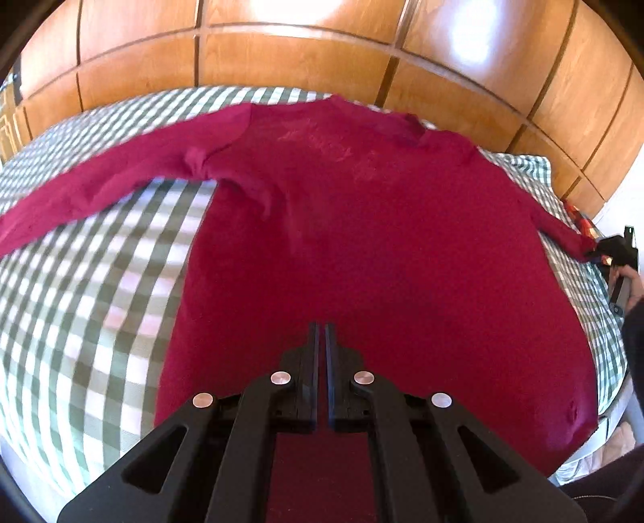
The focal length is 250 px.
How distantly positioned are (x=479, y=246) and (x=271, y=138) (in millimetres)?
230

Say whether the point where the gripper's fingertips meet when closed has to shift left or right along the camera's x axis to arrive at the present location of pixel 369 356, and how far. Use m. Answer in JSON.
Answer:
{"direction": "right", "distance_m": 0.027}

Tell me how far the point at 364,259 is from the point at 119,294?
0.16 metres

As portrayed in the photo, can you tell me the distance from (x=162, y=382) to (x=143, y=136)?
27.5 cm

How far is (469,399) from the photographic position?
12.2cm

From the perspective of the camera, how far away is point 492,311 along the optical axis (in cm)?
16.3

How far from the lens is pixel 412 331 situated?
14.3 cm

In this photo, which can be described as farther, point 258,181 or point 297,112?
point 297,112

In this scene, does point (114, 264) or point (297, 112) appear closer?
point (114, 264)

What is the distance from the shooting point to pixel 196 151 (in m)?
0.19

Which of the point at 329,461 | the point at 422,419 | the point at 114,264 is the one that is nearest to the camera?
the point at 422,419

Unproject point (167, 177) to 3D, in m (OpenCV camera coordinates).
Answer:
(-0.135, -0.081, 0.176)

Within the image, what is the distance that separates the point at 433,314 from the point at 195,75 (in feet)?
2.06

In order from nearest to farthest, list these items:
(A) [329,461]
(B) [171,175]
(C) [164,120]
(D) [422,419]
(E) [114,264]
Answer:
(D) [422,419] → (A) [329,461] → (E) [114,264] → (B) [171,175] → (C) [164,120]

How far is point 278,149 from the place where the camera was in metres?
0.22

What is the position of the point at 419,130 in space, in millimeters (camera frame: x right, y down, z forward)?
(139, -198, 292)

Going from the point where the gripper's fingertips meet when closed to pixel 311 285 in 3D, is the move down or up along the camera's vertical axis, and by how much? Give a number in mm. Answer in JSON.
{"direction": "up", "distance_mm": 26}

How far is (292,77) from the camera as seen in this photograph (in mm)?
403

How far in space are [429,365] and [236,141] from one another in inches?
9.87

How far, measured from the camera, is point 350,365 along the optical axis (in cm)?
8.6

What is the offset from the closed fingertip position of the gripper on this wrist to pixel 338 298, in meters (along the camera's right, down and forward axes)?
(0.011, -0.018, 0.015)

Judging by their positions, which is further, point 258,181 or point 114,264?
point 258,181

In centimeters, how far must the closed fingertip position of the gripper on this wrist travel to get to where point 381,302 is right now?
4.5

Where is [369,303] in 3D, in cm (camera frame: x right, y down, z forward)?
(2.9, 2.0, 14.8)

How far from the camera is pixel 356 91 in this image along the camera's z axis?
0.43 metres

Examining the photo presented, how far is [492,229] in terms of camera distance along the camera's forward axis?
217mm

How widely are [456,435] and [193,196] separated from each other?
0.692ft
